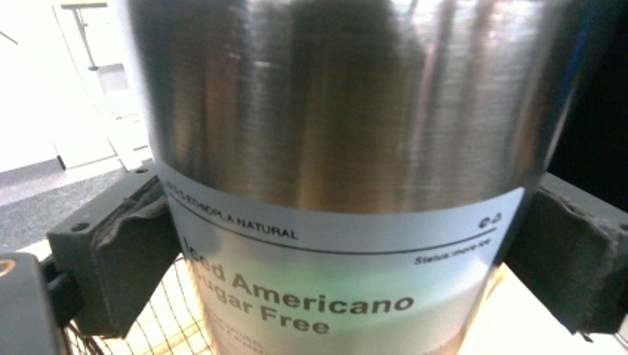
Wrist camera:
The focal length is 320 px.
(1) Who is nearer to the camera, the steel tumbler at 333,148 or the spot at 134,261?
[1] the spot at 134,261
[2] the steel tumbler at 333,148
Solution: [2]
(2) Using depth, how far is the steel tumbler at 333,148 from the spot at 134,261?
[1] 25 mm
[2] 36 mm
[3] 54 mm
Solution: [3]
(3) the depth at the spot at 91,144?
[1] 2681 mm
[2] 1045 mm
[3] 1674 mm
[4] 4293 mm
Solution: [3]
(4) Which one is closer to the lens, the spot at 587,234 or the spot at 376,45, in this image?
[1] the spot at 376,45
[2] the spot at 587,234
Solution: [1]
